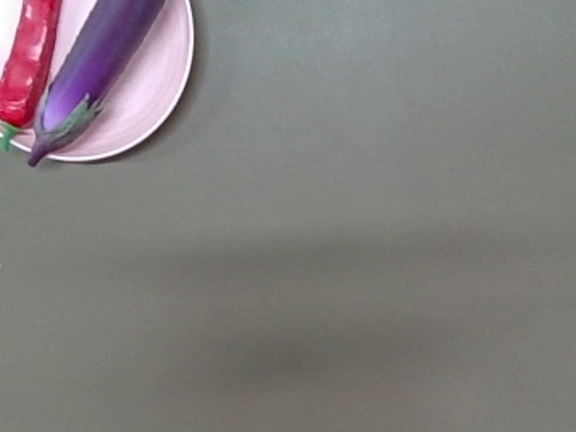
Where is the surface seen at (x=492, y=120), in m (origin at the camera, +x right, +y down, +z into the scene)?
(0.170, -0.079, 0.517)

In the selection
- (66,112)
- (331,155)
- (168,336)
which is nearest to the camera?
(66,112)

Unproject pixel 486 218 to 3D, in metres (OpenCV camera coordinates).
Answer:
(0.171, 0.002, 0.530)

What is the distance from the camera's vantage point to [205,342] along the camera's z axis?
1.848 ft

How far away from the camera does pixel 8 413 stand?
1.920 feet

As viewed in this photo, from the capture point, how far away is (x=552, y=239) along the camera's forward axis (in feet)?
1.738

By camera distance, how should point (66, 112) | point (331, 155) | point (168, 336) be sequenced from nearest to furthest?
point (66, 112), point (331, 155), point (168, 336)

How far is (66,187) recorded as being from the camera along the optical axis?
547 millimetres

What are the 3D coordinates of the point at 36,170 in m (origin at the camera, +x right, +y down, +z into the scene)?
(-0.211, -0.037, 0.546)

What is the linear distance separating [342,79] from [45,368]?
370mm

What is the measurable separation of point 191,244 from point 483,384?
29.4 cm

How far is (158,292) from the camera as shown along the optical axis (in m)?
0.558

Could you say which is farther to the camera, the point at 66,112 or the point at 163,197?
the point at 163,197

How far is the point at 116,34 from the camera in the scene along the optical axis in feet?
1.558

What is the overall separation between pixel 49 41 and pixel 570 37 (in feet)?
1.349

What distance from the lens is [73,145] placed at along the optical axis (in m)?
0.528

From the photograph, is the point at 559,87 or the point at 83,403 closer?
the point at 559,87

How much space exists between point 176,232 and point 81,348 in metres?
0.142

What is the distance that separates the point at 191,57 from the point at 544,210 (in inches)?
12.49

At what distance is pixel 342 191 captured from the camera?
53.4 centimetres

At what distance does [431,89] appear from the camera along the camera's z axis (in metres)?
0.515

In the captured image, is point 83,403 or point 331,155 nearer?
point 331,155

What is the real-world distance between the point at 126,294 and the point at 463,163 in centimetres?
31.4
